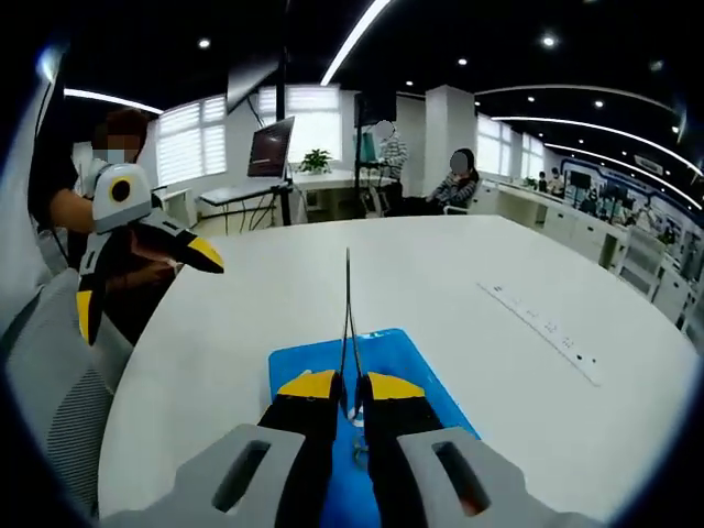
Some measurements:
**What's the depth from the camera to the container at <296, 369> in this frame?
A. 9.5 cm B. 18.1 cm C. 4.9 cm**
B

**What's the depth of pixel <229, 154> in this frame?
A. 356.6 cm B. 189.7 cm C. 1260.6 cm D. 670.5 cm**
A

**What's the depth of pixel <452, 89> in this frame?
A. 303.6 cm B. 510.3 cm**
A

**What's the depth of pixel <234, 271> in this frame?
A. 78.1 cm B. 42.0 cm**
B

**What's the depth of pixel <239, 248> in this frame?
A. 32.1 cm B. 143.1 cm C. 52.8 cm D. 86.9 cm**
C

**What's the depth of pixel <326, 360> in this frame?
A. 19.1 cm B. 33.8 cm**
A

